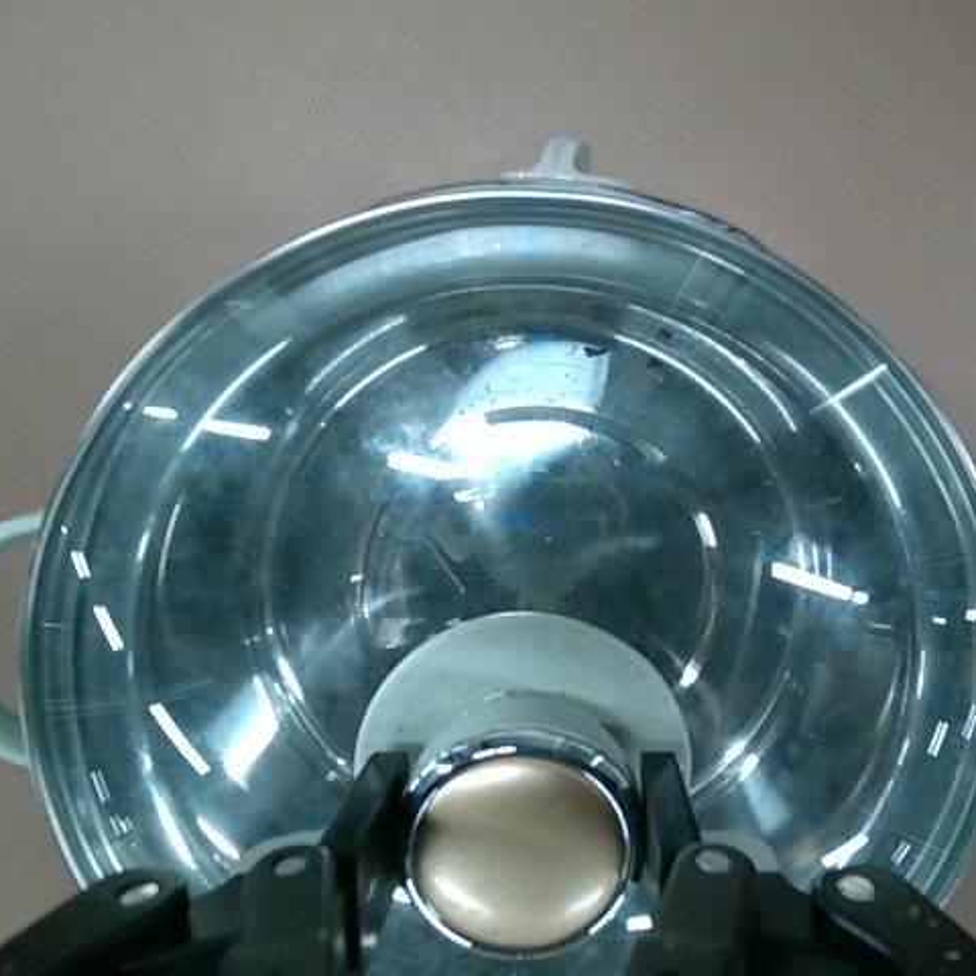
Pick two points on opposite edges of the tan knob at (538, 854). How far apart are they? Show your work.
Physical size ≈ 3.8 cm
Opposite edges: (411, 854), (627, 854)
Apparent size = 627 - 411 = 216 px
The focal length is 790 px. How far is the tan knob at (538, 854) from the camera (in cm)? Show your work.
Distance = focal length * physical size / apparent size = 790 * 3.8 / 216 = 13.9 cm
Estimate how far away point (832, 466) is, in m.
0.187
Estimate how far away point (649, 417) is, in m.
0.193
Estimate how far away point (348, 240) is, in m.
0.169
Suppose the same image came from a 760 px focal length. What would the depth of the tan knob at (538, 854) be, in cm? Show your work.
Distance = focal length * physical size / apparent size = 760 * 3.8 / 216 = 13.4 cm
